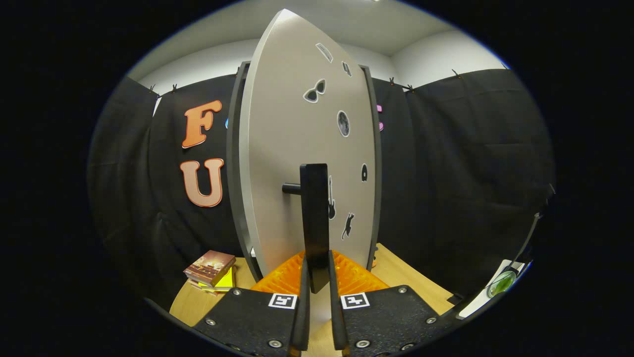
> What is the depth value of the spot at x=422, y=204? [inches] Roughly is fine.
39 in
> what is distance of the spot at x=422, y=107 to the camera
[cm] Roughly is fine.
88 cm
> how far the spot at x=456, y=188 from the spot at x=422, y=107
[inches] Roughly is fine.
27 in
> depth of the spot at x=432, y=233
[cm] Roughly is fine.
91 cm
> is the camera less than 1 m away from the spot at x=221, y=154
Yes
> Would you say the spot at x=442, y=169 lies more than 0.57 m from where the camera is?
Yes
